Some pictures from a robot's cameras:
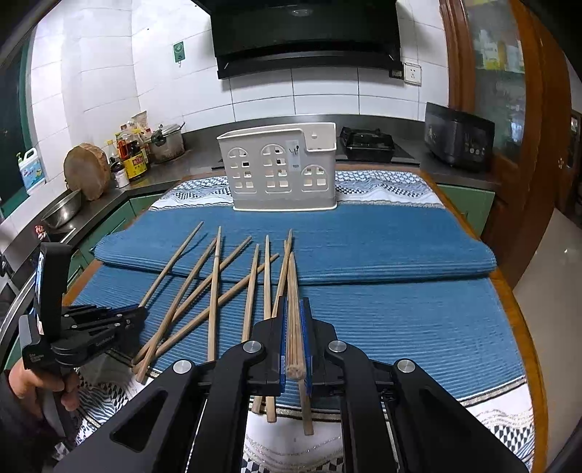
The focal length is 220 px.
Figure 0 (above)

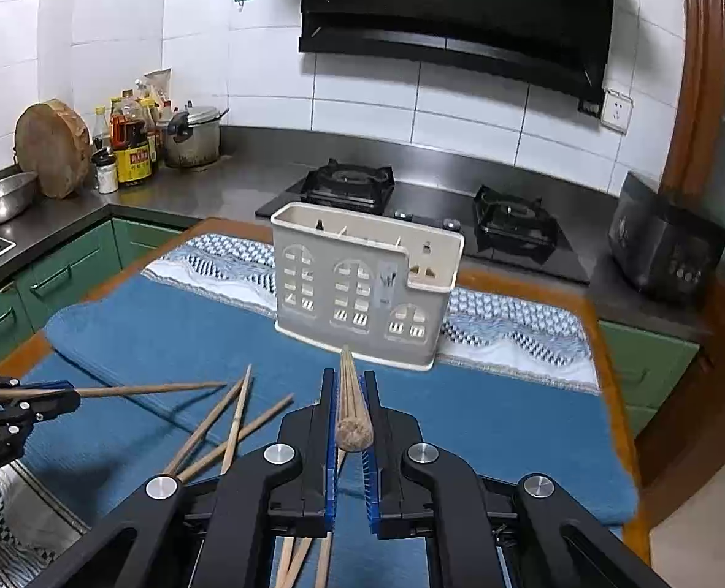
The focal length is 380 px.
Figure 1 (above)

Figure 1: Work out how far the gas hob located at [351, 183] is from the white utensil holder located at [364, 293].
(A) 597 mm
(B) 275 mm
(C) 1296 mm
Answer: A
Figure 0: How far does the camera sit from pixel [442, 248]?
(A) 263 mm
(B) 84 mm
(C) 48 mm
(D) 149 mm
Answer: A
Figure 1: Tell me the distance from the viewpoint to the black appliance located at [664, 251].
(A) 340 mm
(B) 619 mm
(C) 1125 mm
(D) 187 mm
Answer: B
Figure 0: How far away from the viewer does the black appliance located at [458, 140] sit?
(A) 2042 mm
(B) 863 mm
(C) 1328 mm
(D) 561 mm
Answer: D
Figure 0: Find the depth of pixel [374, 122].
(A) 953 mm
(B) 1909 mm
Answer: A
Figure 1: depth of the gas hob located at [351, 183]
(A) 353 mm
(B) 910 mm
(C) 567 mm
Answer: B
